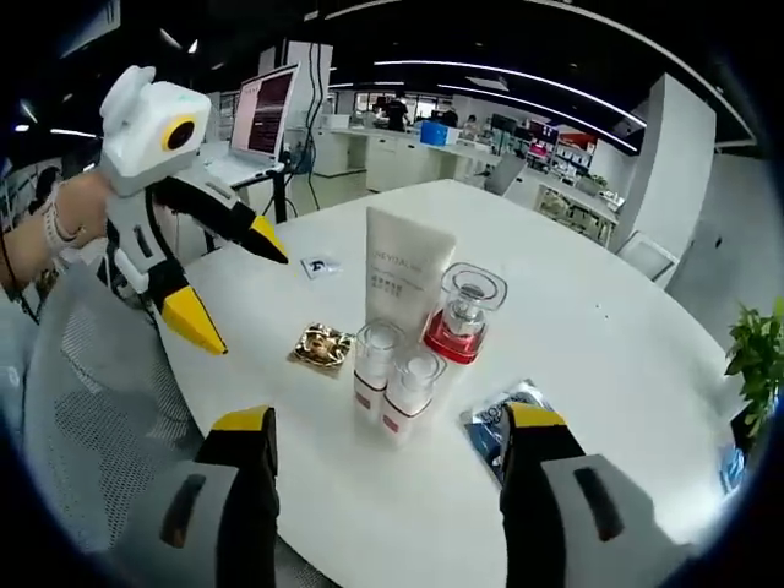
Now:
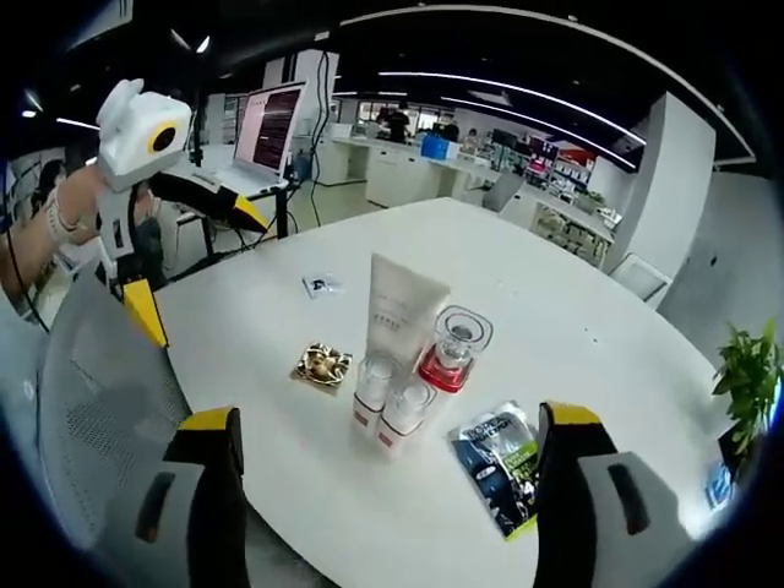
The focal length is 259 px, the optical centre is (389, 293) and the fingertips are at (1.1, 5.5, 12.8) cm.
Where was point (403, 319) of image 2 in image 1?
[405, 279]
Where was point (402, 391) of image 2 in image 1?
[407, 363]
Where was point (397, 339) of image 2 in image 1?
[399, 304]
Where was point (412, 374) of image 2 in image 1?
[418, 343]
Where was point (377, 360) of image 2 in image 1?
[378, 329]
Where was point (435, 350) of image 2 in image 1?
[443, 316]
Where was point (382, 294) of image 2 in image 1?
[380, 252]
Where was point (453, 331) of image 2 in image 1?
[463, 289]
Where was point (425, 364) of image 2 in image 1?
[433, 331]
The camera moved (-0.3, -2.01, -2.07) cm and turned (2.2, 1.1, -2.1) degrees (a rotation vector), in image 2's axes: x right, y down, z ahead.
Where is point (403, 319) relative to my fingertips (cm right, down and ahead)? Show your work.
In image 1: (405, 279)
Lens distortion: small
Corrected for the turn = (405, 279) rotated by (-2.2, -1.1, 2.1) degrees = (400, 289)
Disparity in y = 289 - 319 = -30 px
Pixels from centre = 289 - 293 = -4 px
Depth = (focal length * move down - pixels from centre * move ahead) / disparity = (259 * (-2.01) - (-4) * (-2.07)) / (-30) = (-520.59 - 8.28) / (-30) = -528.87 / (-30) = 17.6 cm
Right of the camera = (x - centre x) * depth / focal length = (403 - 389) * 17.6 / 259 = 1.0 cm
Down from the camera = (y - centre y) * depth / focal length = (319 - 293) * 17.6 / 259 = 1.8 cm
Offset = (right, down, depth) - fingertips = (1.0, 1.8, 17.6) - (1.1, 5.5, 12.8) = (-0.1, -3.7, 4.8) cm
Between the fingers? no
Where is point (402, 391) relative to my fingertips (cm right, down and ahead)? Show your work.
In image 1: (407, 363)
Lens distortion: too large to triangulate
Depth by eye ≈ 16.9 cm
Right of the camera ≈ 0.9 cm
Down from the camera ≈ 6.7 cm
Offset = (right, down, depth) - fingertips = (0.9, 6.7, 16.9) - (1.1, 5.5, 12.8) = (-0.2, 1.2, 4.1) cm
Between the fingers? no
